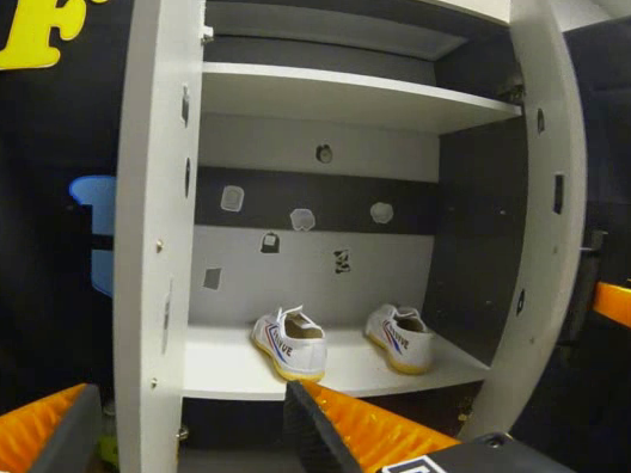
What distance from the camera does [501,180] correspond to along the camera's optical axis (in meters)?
0.569

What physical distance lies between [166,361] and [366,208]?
21.76 inches

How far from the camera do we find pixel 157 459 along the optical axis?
9.34 inches

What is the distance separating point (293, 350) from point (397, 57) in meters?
0.664

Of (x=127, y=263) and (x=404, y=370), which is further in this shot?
(x=404, y=370)

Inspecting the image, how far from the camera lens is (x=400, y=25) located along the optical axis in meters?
0.561

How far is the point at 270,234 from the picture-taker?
0.694 m

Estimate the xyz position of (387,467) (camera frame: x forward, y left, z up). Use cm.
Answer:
(8.4, -2.6, -6.8)

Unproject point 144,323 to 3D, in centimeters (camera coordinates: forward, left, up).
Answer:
(17.0, 8.1, -5.0)

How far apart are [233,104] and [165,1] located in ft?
1.420

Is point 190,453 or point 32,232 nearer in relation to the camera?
point 190,453

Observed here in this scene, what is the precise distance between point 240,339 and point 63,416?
526 millimetres

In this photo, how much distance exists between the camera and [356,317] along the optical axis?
76.7 centimetres

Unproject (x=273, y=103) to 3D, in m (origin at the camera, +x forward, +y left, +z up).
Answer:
(0.566, 0.057, 0.236)

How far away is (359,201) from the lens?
2.407ft

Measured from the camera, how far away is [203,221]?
25.85 inches

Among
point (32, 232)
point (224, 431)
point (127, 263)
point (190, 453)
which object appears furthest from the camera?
point (32, 232)

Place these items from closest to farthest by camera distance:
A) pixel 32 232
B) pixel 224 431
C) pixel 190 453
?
pixel 190 453 → pixel 224 431 → pixel 32 232

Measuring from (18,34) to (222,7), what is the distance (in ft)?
1.932

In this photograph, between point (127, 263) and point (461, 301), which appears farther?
point (461, 301)

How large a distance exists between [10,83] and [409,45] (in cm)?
89.8

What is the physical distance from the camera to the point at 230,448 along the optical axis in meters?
0.539

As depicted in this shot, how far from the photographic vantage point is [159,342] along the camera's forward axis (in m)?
0.219
